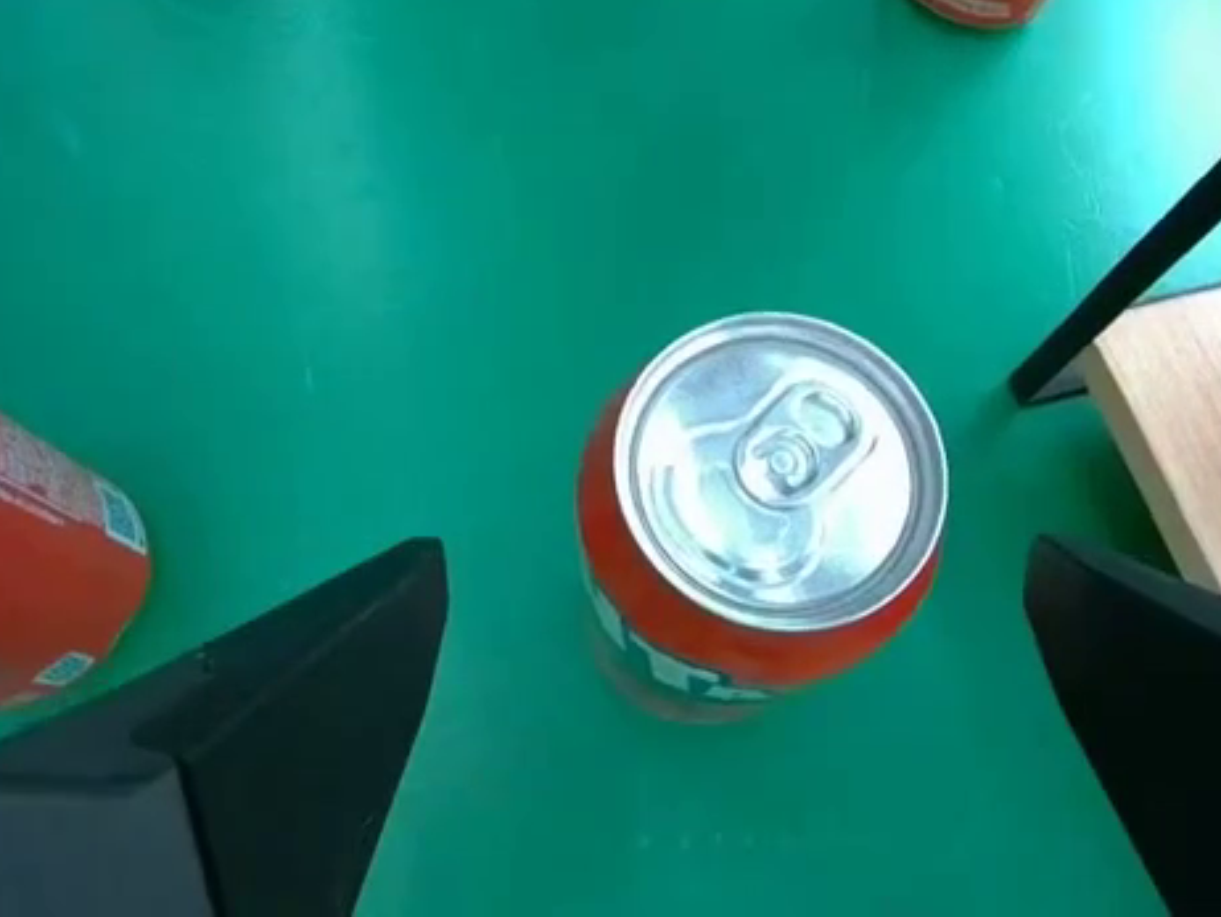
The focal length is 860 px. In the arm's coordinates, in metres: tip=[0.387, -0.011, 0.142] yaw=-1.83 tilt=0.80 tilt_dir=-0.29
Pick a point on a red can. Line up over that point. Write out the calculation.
Red can: pixel (757, 506)
Spot straight below the gripper: (741, 616)
Gap right in the image: about 0.003 m
Gap up in the image: about 0.016 m
Image right, in the arm's axes = (cos(yaw), sin(yaw)) = (cos(-1.83), sin(-1.83)) = (-0.256, -0.967)
Image up, in the arm's axes = (-sin(yaw), cos(yaw)) = (0.967, -0.256)
Move = gap right * image right + gap up * image up = 0.003 * (-0.256, -0.967) + 0.016 * (0.967, -0.256) = (0.015, -0.007) m
Goal = tip + move = (0.387, -0.011) + (0.015, -0.007) = (0.402, -0.018) m
Length of the move = sqrt(0.015^2 + (-0.007)^2) = 0.017 m
Already lined up (within 0.02 m)? 0.017 < 0.02, so yes
